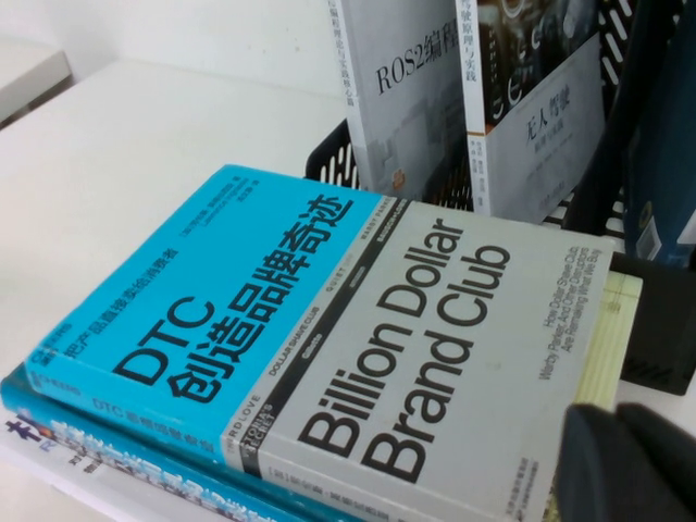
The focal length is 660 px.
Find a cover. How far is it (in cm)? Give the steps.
Position in the image: (351, 347)
Endpoints: (87, 299), (573, 396)
Size in pixels = √((573 − 87)² + (396 − 299)²) = 496 px
Real size ≈ 22.6 cm
Distance = focal length × real size ÷ size in pixels = 660 × 22.6 ÷ 496 = 30.1 cm
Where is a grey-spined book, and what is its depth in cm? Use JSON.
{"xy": [397, 46], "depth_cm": 44.9}
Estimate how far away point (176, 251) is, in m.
0.349
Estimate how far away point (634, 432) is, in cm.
10.2
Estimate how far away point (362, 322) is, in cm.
29.9
